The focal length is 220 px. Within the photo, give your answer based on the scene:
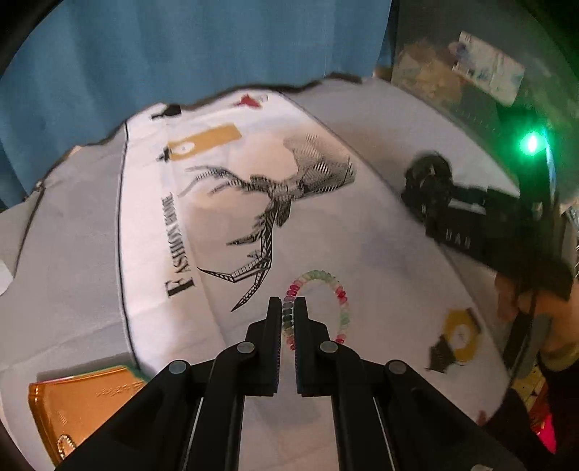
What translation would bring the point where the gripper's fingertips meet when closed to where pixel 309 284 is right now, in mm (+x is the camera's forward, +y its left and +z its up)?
(55, -18, 3)

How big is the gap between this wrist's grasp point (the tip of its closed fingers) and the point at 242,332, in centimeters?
5.8

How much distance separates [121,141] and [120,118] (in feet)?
0.179

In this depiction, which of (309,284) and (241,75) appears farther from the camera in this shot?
(241,75)

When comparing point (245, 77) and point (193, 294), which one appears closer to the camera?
point (193, 294)

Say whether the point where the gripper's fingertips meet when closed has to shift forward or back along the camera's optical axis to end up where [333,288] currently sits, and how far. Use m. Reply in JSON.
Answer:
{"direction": "forward", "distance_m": 0.053}

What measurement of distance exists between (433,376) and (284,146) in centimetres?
31.4

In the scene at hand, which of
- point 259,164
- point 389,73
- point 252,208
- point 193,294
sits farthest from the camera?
point 389,73

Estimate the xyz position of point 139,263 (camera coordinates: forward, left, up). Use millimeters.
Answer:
(190, 150, -17)

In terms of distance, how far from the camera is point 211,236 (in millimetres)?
207

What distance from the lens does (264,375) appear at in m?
0.062

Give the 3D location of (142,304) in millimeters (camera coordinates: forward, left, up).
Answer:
(170, 135, -53)

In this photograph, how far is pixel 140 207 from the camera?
0.227 metres

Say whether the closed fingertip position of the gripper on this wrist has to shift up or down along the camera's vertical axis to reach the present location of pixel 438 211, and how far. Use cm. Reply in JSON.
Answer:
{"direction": "up", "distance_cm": 6.0}

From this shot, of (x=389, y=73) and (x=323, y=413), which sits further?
(x=389, y=73)

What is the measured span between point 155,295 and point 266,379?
0.162 m

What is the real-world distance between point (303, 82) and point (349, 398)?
0.470 meters

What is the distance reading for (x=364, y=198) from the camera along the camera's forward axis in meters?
0.235

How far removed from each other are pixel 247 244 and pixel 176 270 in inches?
2.84

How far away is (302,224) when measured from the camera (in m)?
0.216

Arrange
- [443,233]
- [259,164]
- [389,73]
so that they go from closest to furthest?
[443,233], [259,164], [389,73]

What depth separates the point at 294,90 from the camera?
38.8 cm

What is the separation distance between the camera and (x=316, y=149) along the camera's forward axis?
27.7 cm

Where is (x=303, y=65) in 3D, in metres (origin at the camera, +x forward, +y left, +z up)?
(0.320, -0.029, 0.340)

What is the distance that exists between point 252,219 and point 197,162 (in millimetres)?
127

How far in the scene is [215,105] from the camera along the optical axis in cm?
35.3

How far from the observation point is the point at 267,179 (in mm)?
246
